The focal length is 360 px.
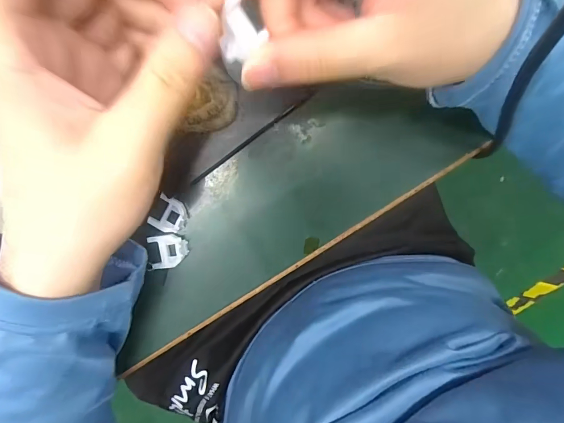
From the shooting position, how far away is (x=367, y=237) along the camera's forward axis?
420 mm

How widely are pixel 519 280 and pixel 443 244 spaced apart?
0.846m

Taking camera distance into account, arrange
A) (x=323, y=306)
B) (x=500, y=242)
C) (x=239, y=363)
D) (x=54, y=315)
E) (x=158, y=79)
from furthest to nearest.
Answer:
(x=500, y=242)
(x=239, y=363)
(x=323, y=306)
(x=54, y=315)
(x=158, y=79)

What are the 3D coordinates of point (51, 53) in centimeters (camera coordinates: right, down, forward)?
(-8.1, -5.6, 12.7)

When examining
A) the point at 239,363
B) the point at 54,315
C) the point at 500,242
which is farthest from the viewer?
the point at 500,242

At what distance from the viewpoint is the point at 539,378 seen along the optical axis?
23.2 cm

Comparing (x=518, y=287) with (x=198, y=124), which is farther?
(x=518, y=287)

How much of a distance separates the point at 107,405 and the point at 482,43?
0.283 metres

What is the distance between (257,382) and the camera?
365mm

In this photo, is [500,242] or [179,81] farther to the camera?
[500,242]

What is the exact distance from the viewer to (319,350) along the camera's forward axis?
328 millimetres

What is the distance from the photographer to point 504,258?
1061mm

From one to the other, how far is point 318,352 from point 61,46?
0.294 meters

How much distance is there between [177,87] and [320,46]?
0.185 feet

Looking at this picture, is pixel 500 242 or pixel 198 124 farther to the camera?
pixel 500 242

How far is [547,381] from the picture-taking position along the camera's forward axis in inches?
8.97

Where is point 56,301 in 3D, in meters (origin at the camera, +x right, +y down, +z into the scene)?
(-0.097, 0.039, 0.155)

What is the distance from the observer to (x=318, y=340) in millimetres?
334

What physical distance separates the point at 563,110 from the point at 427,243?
25.1 cm

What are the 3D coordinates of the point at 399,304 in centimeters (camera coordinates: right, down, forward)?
(11.0, 8.7, 34.1)

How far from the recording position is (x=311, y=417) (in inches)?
11.63

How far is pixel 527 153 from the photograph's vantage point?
0.234 meters
